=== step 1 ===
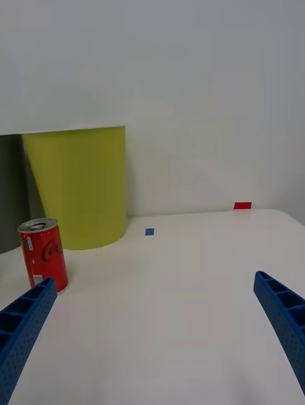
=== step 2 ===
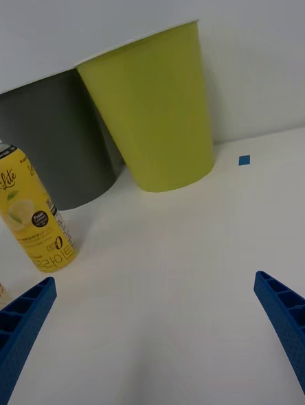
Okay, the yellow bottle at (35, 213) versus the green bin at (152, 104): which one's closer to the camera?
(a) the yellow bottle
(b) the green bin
(a) the yellow bottle

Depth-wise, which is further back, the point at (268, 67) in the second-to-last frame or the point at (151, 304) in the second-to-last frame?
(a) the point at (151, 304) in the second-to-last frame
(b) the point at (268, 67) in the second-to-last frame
(b) the point at (268, 67) in the second-to-last frame

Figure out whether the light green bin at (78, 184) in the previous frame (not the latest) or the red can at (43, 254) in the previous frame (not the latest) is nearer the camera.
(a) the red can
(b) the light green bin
(a) the red can

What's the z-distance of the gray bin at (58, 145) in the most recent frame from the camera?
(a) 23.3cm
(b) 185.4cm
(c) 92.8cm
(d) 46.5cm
(d) 46.5cm

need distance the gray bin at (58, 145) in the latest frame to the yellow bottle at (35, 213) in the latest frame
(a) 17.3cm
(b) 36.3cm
(a) 17.3cm

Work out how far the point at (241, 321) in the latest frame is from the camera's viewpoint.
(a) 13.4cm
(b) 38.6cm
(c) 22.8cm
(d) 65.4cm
(c) 22.8cm

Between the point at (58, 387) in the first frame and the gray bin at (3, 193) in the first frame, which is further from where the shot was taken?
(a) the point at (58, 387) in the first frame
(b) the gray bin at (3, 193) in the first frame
(b) the gray bin at (3, 193) in the first frame

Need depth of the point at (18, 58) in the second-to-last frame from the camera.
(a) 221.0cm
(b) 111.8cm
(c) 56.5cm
(c) 56.5cm

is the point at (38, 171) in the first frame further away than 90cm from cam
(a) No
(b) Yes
(a) No

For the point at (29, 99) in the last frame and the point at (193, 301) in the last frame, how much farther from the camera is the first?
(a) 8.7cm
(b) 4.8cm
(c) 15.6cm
(c) 15.6cm

